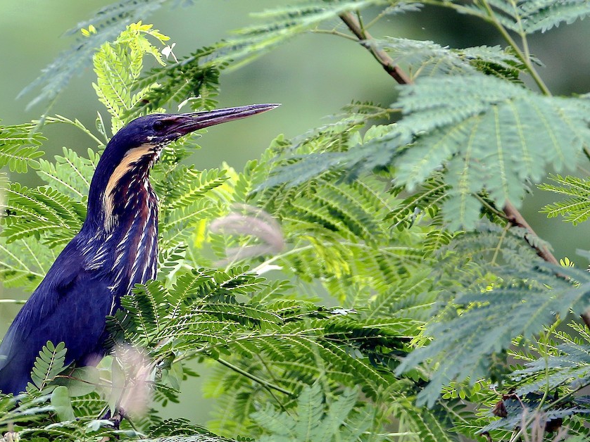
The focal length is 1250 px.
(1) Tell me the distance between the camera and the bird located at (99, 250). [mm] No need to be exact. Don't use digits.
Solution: nine hundred forty-eight millimetres
